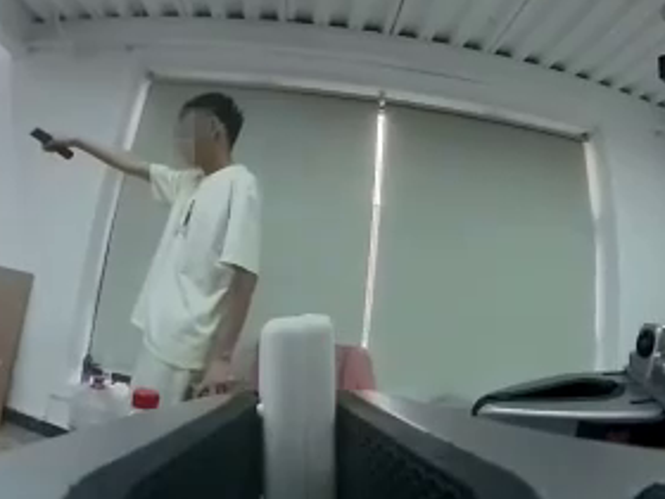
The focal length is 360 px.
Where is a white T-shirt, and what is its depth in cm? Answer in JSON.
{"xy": [210, 238], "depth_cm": 110.3}
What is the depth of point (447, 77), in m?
2.287
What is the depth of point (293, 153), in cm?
239.0
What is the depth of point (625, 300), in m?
1.946
